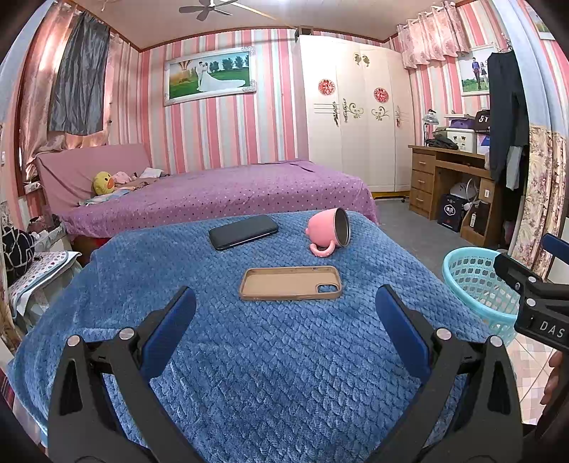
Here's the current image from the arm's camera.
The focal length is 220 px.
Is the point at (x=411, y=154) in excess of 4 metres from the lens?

no

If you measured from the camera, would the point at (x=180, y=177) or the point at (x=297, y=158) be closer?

point at (x=180, y=177)

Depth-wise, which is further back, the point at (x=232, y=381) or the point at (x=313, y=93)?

point at (x=313, y=93)

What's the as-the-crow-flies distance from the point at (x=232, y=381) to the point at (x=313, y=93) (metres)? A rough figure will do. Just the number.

2.7

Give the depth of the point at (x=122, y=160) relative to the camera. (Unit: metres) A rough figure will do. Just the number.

2.0

